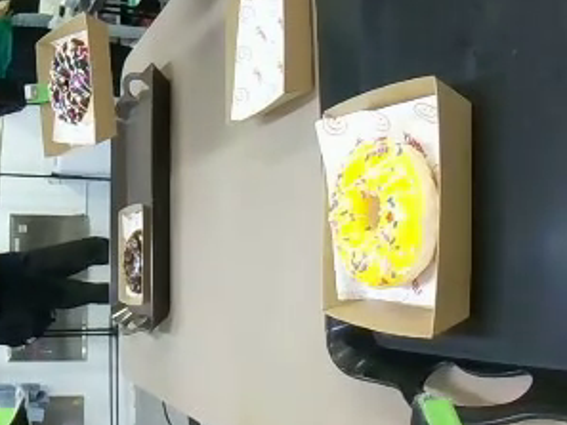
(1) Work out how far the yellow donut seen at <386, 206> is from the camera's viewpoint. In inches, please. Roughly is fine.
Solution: 16 inches or so.
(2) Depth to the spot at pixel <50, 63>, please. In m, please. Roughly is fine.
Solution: Roughly 0.73 meters.
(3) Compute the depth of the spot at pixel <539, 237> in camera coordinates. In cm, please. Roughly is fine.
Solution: I'd estimate 34 centimeters.
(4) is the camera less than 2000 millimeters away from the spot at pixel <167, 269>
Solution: yes
